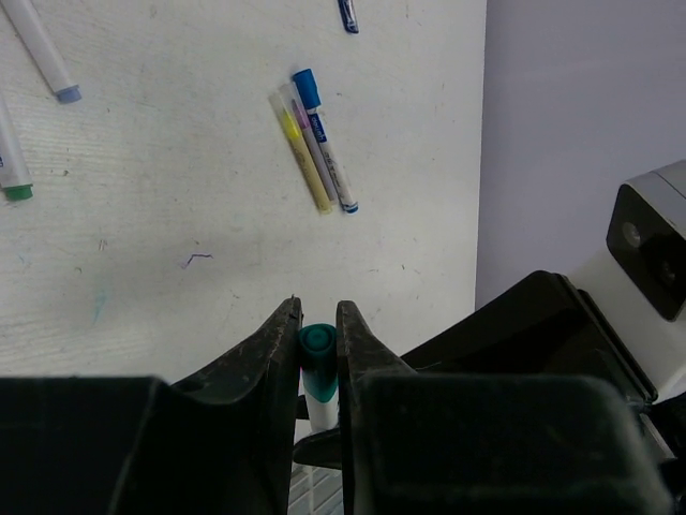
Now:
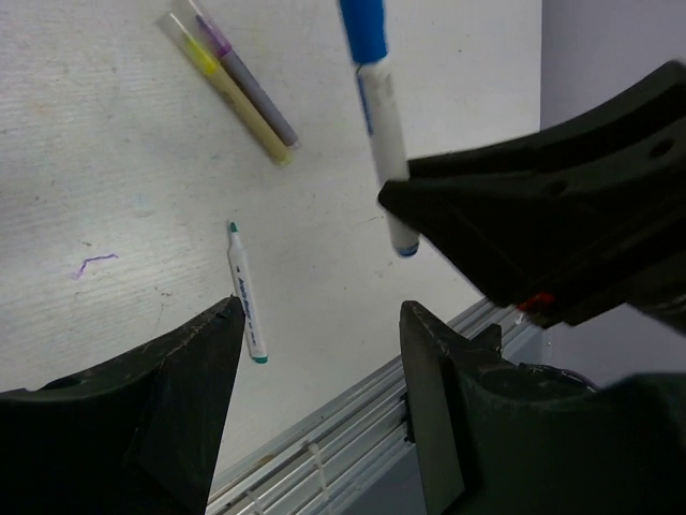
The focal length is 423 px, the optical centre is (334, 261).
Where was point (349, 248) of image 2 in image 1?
[355, 290]
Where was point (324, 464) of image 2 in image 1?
[314, 486]
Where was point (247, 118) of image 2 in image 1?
[309, 174]
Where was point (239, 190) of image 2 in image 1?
[294, 226]
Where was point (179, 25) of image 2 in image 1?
[282, 103]
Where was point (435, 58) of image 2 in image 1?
[419, 160]
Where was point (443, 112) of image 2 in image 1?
[420, 199]
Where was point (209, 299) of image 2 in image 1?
[262, 308]
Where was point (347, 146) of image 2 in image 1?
[362, 210]
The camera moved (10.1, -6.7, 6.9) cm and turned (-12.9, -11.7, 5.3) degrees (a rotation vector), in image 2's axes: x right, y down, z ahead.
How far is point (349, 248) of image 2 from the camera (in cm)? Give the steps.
In image 1: (355, 290)
Lens distortion: small
Without the rotation = (355, 290) rotated by (12.9, 11.7, -5.3) degrees = (443, 187)
Shift in x = 443 − 349 = 94 px
Pixels from centre = 443 − 334 = 109 px
Depth = (focal length × move right − pixels from centre × move ahead) / shift = (423 × 10.1 − 109 × 6.9) / 94 = (4272.3 − 752.1) / 94 = 3520.2 / 94 = 37.4 cm
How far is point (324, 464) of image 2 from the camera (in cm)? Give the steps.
In image 1: (314, 486)
Lens distortion: small
Without the rotation = (314, 486) rotated by (12.9, 11.7, -5.3) degrees = (414, 374)
Shift in x = 414 − 324 = 90 px
Pixels from centre = 414 − 334 = 80 px
Depth = (focal length × move right − pixels from centre × move ahead) / shift = (423 × 10.1 − 80 × 6.9) / 90 = (4272.3 − 552) / 90 = 3720.3 / 90 = 41.3 cm
